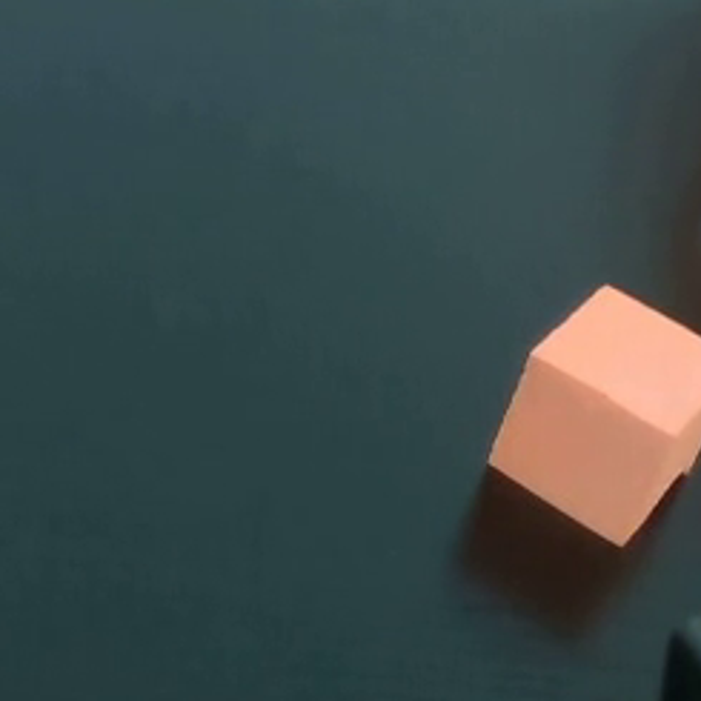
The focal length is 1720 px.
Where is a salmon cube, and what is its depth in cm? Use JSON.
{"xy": [616, 413], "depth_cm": 38.8}
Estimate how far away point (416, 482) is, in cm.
41.2
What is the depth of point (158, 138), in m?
0.509
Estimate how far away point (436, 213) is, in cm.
50.2
